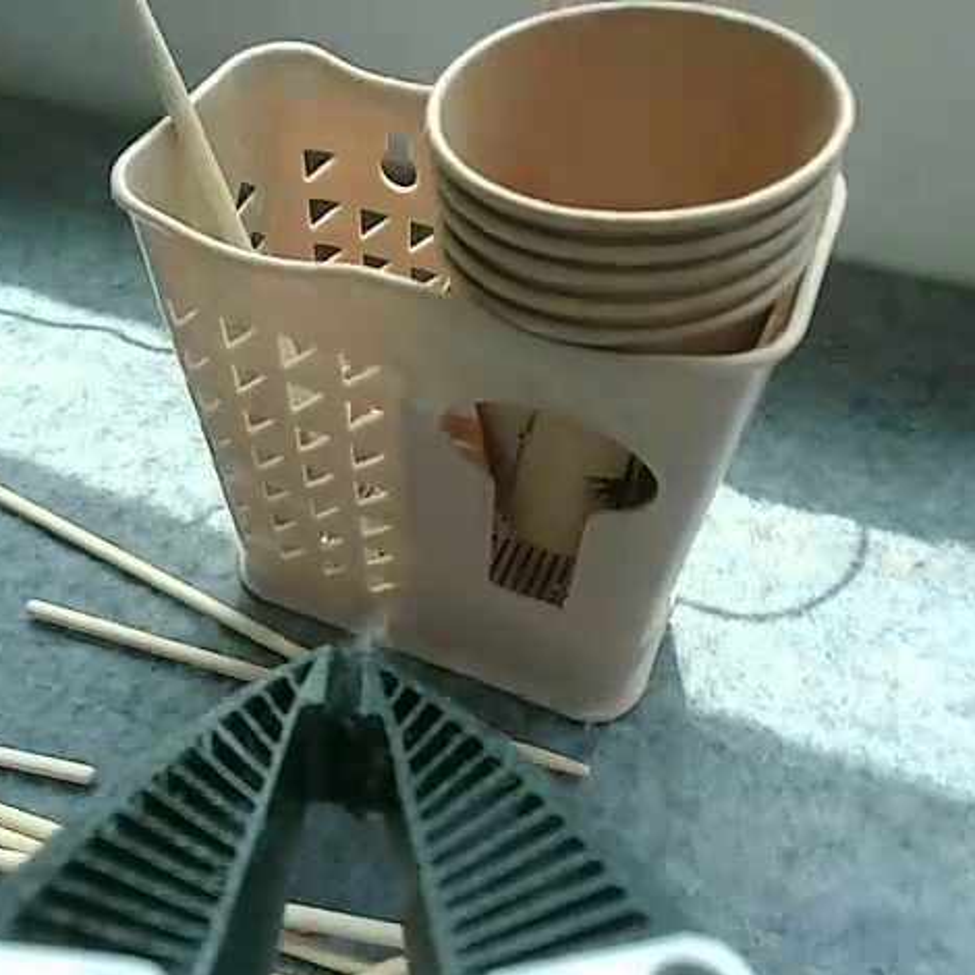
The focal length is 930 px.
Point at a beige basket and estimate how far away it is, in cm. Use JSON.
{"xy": [326, 372], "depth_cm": 21.2}
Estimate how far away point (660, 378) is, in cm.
17.3
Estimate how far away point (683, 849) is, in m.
0.266
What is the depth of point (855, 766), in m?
0.280
